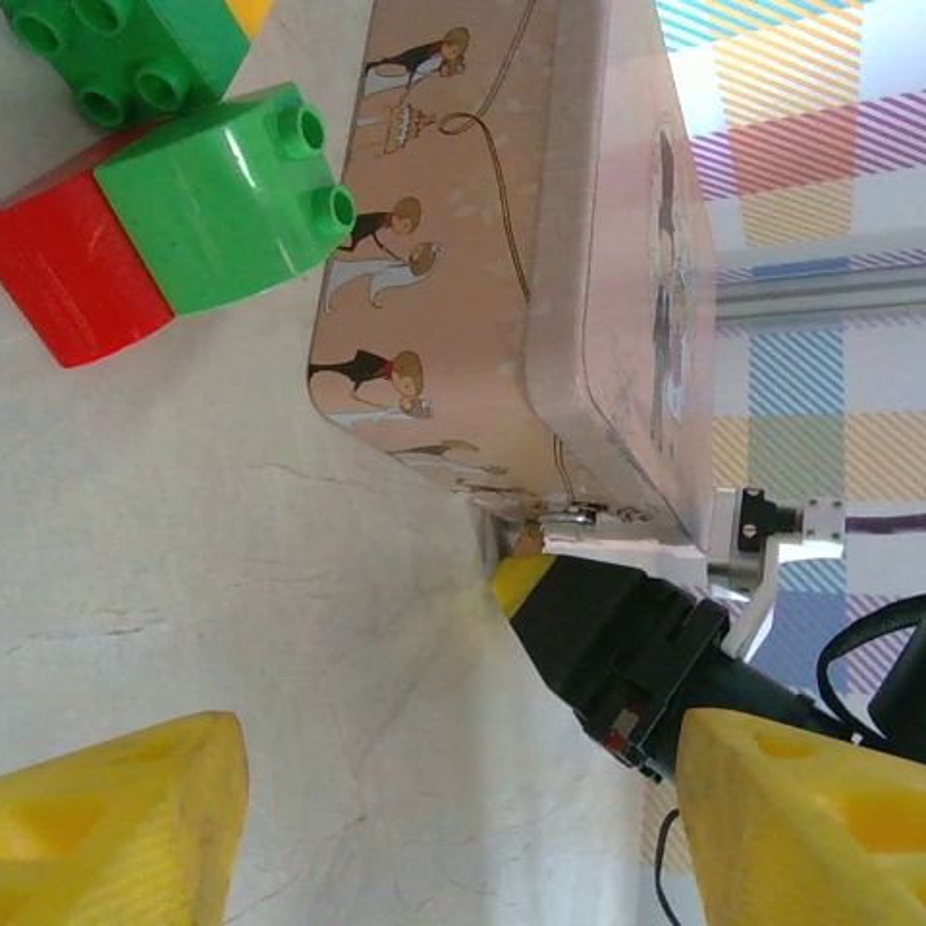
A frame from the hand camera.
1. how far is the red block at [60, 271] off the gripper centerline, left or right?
Left by 2.9 in.
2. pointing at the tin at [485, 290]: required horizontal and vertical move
Right by 0.3 in, then up by 1.0 in.
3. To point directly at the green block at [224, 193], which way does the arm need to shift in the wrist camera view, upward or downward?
Up.
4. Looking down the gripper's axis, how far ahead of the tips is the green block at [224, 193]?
About 3.2 in.
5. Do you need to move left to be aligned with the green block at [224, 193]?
Yes.
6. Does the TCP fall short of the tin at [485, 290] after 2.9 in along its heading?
Yes.
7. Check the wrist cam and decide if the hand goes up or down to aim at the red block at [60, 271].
Up.
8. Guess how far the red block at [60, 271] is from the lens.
About 5.6 in.
